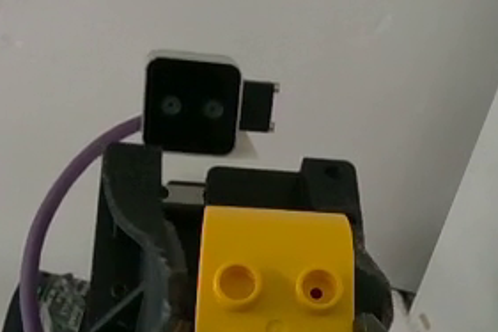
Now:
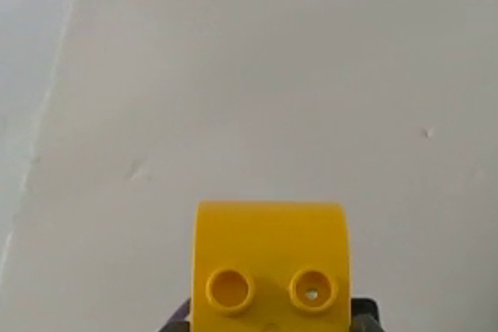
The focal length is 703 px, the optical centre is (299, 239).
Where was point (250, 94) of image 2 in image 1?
out of view
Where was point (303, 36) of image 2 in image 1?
out of view
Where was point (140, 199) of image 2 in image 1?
out of view
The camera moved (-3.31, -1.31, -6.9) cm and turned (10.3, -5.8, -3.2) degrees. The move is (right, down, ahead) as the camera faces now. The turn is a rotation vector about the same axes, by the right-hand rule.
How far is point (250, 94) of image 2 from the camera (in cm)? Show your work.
Match in image 1: out of view, so can't triangulate
Depth by eye ≈ 71.2 cm
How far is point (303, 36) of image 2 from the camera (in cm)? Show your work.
Match in image 1: out of view, so can't triangulate
Depth by eye ≈ 69.9 cm
